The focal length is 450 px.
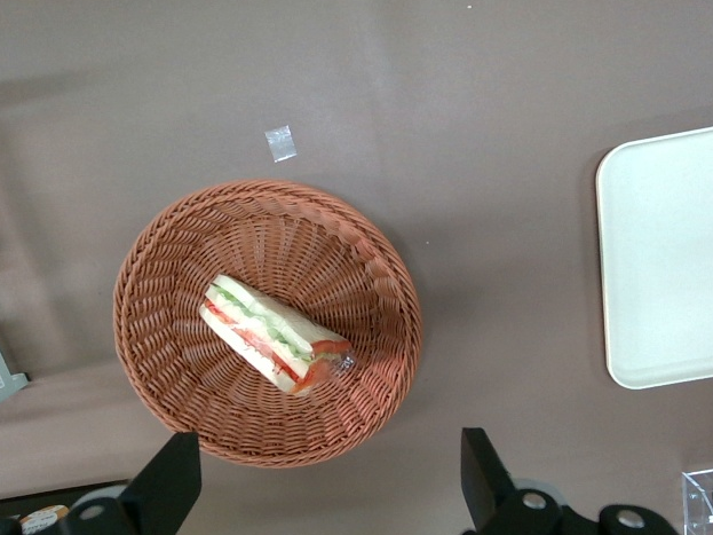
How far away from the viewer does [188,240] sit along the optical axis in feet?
1.39

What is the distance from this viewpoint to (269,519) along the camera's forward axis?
540 millimetres

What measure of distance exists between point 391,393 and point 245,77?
1.087 feet

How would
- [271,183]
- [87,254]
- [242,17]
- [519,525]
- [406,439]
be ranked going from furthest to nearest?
[406,439], [87,254], [242,17], [271,183], [519,525]

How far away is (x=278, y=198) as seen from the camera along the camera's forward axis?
0.38 metres

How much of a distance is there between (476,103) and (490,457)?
1.238 ft

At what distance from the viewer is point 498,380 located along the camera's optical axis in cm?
49.0

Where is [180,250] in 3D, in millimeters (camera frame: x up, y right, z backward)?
(16, -169, -427)

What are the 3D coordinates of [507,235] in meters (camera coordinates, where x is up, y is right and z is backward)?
(0.033, 0.155, -0.455)

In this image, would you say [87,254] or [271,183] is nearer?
[271,183]

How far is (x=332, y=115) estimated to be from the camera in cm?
43.0

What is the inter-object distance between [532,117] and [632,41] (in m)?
0.11

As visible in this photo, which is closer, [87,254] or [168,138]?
[168,138]

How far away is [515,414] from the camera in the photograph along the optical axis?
0.50 m

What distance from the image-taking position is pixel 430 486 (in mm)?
523

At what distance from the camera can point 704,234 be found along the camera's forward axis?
0.45m

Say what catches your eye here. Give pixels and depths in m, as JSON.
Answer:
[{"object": "sandwich", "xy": [272, 333], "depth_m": 0.388}, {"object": "round reddish-brown wicker basket", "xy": [163, 278], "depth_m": 0.431}, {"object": "beige tray", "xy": [667, 254], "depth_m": 0.452}]

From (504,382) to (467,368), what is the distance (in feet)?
0.15
